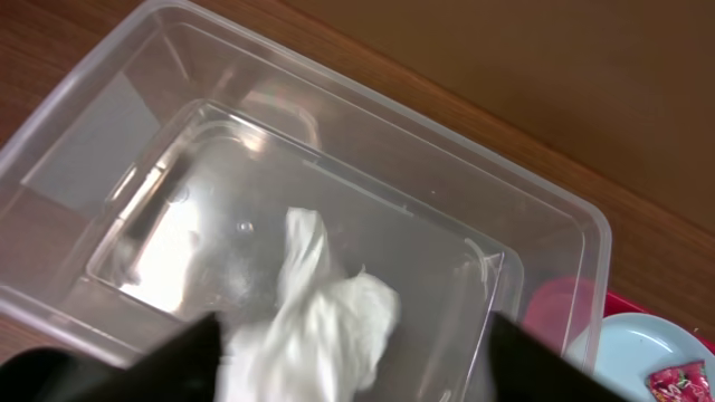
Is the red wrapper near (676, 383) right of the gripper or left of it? Right.
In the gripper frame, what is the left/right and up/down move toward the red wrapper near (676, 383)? Right by 27cm, then down by 20cm.
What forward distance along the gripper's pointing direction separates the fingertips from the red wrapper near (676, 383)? 14cm.
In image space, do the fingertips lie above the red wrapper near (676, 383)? Yes.
